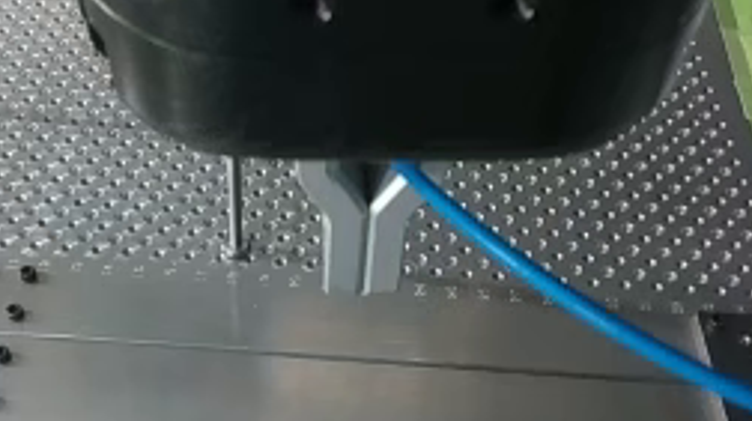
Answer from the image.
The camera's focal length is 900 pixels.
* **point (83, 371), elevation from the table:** 0.0 inches
